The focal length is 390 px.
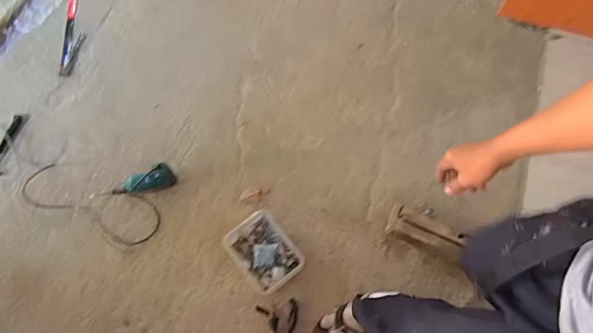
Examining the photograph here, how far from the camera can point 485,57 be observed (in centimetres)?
148.3

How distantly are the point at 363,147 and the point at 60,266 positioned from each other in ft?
3.42

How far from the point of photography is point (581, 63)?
4.563 ft

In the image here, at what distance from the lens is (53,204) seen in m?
1.25

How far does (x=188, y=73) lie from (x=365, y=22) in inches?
30.51

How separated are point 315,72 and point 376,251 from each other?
0.69 meters

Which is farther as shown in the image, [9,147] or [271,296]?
[9,147]

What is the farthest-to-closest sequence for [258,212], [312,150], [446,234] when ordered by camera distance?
[312,150] → [258,212] → [446,234]

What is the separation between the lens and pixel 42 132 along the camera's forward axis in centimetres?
127.7

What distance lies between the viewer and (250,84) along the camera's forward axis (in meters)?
1.42

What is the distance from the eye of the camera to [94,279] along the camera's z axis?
1172 millimetres

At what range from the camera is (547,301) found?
50.3 cm

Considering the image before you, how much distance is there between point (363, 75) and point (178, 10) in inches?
31.08

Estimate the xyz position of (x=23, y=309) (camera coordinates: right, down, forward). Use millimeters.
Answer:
(-800, 419, 1132)

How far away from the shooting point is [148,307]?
3.793ft

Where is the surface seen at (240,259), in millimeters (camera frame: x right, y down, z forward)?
(-169, 282, 1164)

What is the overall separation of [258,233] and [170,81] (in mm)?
719

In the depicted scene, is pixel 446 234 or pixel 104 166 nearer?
pixel 446 234

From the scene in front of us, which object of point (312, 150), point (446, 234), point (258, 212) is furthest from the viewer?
point (312, 150)

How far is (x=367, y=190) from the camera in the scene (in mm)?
1296

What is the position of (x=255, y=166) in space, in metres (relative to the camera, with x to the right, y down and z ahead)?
(-0.141, 0.001, 1.318)

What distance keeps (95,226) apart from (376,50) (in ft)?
3.87

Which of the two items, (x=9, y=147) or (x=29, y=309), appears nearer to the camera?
(x=29, y=309)
